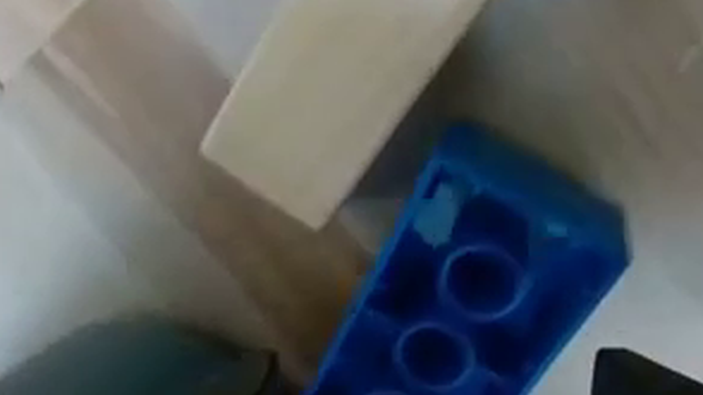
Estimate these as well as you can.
Query: How much distance separates the camera from the plain wood block at (393, 1)? Roughly is fine. Tell me briefly.
Result: 11 cm from the camera.
Query: Estimate depth: pixel (426, 360). Roughly is fine. Tell me briefly.
Result: About 13 cm from the camera.
Query: depth from camera for the blue block at (457, 324)
Roughly is fine. Tell me briefly.
Result: Maybe 12 cm.
Query: Report the depth value at pixel (206, 20). Roughly is fine. Tell me briefly.
Result: Depth: 14 cm.
Query: Pixel (503, 247) vs pixel (25, 245): is the first one farther from the camera? True or false?
Result: false
Query: How far away does pixel (393, 381) sit from the point where this was shot? Roughly is fine. Tell me briefly.
Result: 13 cm from the camera.
Query: Give me the range from the camera to pixel (319, 13). Roughly is fine. Tell me briefly.
Result: Roughly 12 cm.
Query: how about pixel (689, 25), is it farther than 30 cm from the camera
True or false?
Result: false
